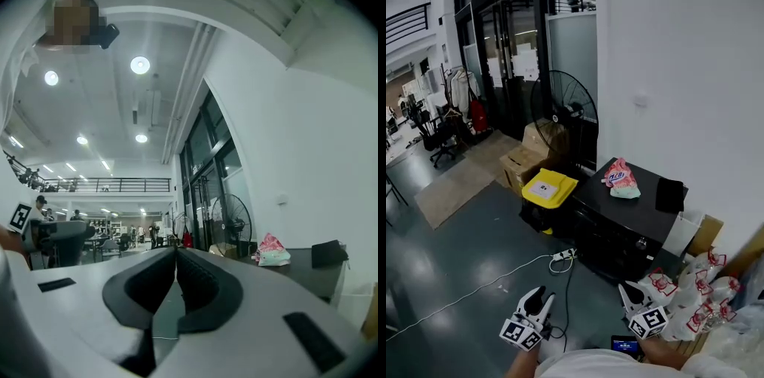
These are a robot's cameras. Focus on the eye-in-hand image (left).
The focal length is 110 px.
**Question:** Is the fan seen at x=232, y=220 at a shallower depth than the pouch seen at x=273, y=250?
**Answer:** No

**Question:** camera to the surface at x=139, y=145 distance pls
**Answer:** Approx. 5.290 meters

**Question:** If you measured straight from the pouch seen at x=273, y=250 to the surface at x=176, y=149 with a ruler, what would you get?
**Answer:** Approx. 5.525 meters

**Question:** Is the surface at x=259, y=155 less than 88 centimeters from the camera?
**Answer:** No

